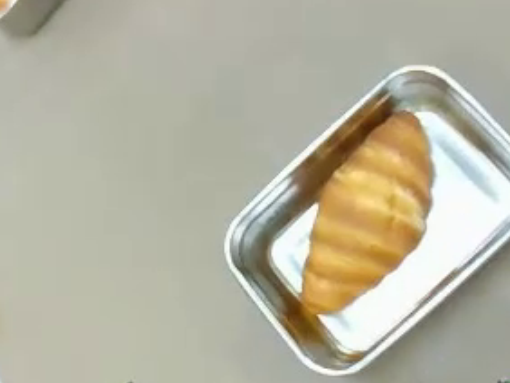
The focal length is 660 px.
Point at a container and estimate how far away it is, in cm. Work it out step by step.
Location: (487, 188)
Endpoints: (270, 318), (493, 117)
Apparent size = √((493 - 270)² + (318 - 117)²) = 300 px
True size ≈ 19.8 cm
Distance from the camera = focal length · true size / apparent size = 660 · 19.8 / 300 = 43.6 cm
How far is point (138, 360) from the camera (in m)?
0.522
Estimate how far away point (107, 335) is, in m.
0.540
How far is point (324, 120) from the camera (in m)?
0.478
